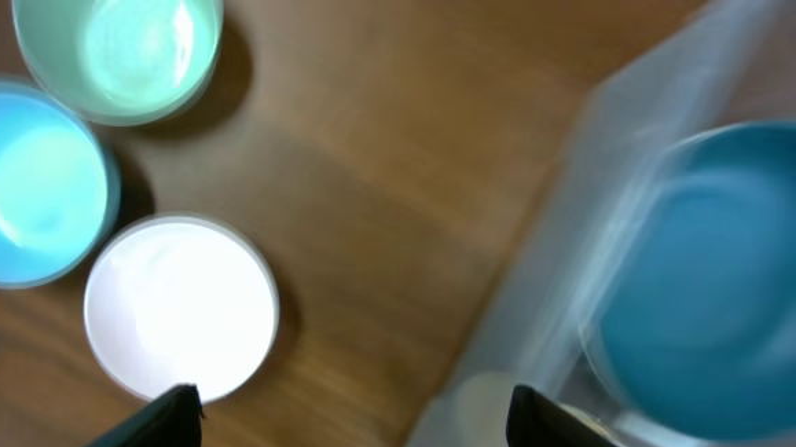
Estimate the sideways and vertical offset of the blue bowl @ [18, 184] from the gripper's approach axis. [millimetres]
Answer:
left: 234 / down: 22
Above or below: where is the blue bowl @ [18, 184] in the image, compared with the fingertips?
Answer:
above
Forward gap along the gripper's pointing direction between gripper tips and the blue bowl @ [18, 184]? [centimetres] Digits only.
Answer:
22.1
